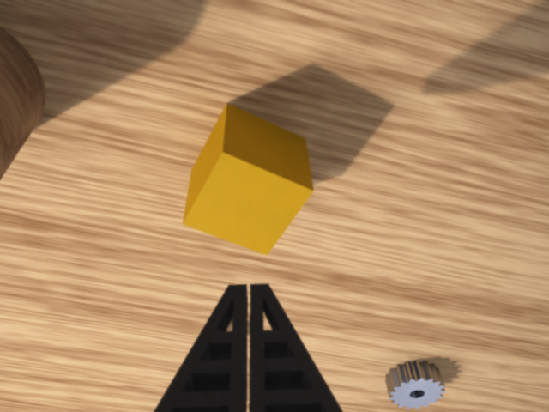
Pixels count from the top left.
1. how far away is the surface at x=134, y=77 from the camera in this shot
Use a full sentence.
The depth of the surface at x=134, y=77 is 15.7 centimetres.
2. how far away is the gear at x=414, y=384 from the camera in this shot
Use a full sentence.
The depth of the gear at x=414, y=384 is 24.8 centimetres.
3. how far away is the surface at x=104, y=321 from the camera in this shot
Use a full sentence.
The depth of the surface at x=104, y=321 is 22.8 centimetres.
